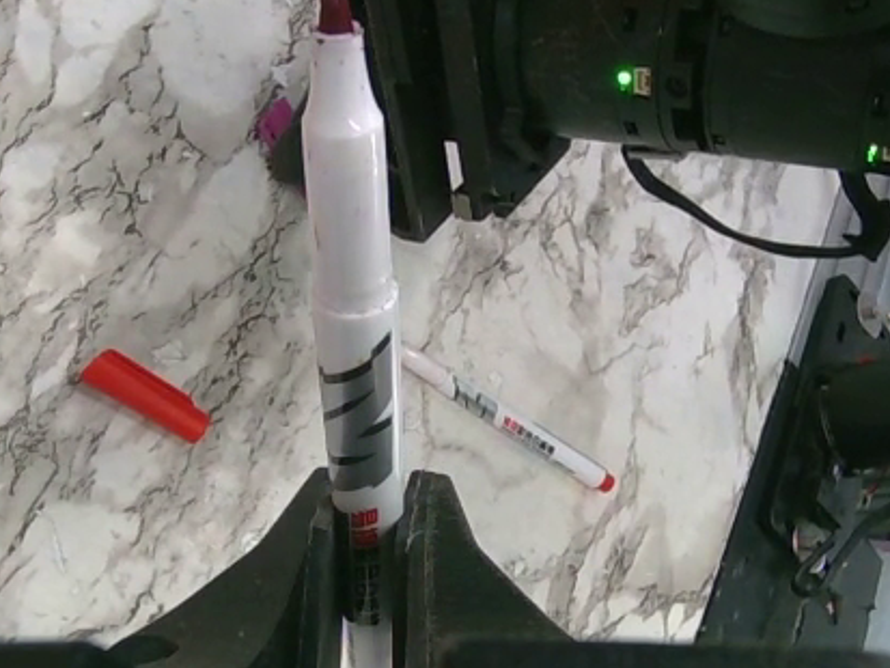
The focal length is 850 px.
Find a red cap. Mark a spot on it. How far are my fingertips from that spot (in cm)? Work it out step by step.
Where the fingertips would meet: pixel (378, 491), depth ≈ 14.9 cm
Red cap: pixel (113, 373), depth ≈ 25.7 cm
Forward = object depth - fingertip depth = 25.7 - 14.9 = 10.8 cm
Right of the fingertips ≈ -8.6 cm
Down from the fingertips ≈ -2.2 cm
Straight-line distance = sqrt(forward^2 + right^2 + down^2) = sqrt(10.8^2 + (-8.6)^2 + (-2.2)^2) = 14.0 cm
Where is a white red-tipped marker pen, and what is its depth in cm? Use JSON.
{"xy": [341, 126], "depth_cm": 8.0}
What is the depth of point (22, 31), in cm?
27.0
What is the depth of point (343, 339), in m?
0.095
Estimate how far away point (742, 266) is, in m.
0.488
